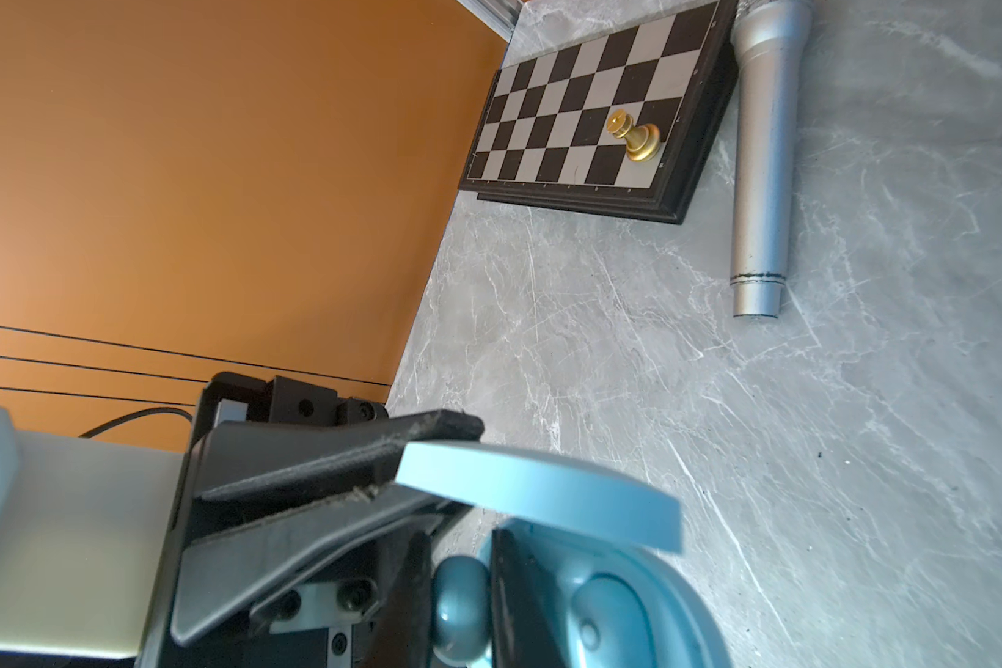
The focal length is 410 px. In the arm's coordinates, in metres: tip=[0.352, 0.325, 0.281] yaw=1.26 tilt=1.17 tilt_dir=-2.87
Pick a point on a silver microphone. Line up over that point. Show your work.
Silver microphone: pixel (775, 8)
Where the gripper would land: (810, 522)
Offset right in the picture ≈ 0.078 m (as if seen from straight overhead; perspective puts the point's pixel left of the landing spot)
Offset up in the picture ≈ 0.298 m
Picture right, in the arm's axes = (cos(yaw), sin(yaw)) = (cos(1.26), sin(1.26)) = (0.306, 0.952)
Picture up, in the arm's axes = (-sin(yaw), cos(yaw)) = (-0.952, 0.306)
Move = offset right × picture right + offset up × picture up = 0.078 × (0.306, 0.952) + 0.298 × (-0.952, 0.306) = (-0.260, 0.165) m
Target = tip + move = (0.352, 0.325) + (-0.260, 0.165) = (0.092, 0.490) m
Length of the move = √((-0.260)² + 0.165²) = 0.308 m
Lined up already (within 0.02 m)? 0.308 ≥ 0.02, so no
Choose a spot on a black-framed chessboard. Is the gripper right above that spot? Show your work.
Black-framed chessboard: pixel (547, 158)
Where the gripper would land: (810, 522)
Offset right in the picture ≈ -0.127 m
Offset up in the picture ≈ 0.331 m
Picture right, in the arm's axes = (cos(yaw), sin(yaw)) = (cos(1.26), sin(1.26)) = (0.306, 0.952)
Picture up, in the arm's axes = (-sin(yaw), cos(yaw)) = (-0.952, 0.306)
Move = offset right × picture right + offset up × picture up = -0.127 × (0.306, 0.952) + 0.331 × (-0.952, 0.306) = (-0.354, -0.020) m
Target = tip + move = (0.352, 0.325) + (-0.354, -0.020) = (-0.002, 0.305) m
Length of the move = √((-0.354)² + (-0.020)²) = 0.355 m
Lined up (within 0.02 m)? 0.355 ≥ 0.02, so no
